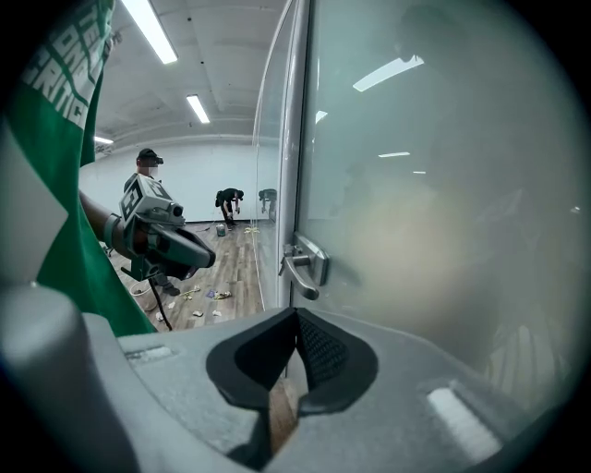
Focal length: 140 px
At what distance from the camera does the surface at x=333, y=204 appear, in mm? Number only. 223
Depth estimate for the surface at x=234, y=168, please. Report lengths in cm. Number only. 376.2
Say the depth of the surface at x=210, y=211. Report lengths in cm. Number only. 395.9
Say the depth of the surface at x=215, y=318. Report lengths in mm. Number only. 1116
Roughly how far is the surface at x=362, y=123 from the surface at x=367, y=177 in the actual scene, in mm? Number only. 76
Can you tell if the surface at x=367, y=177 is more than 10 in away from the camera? nope
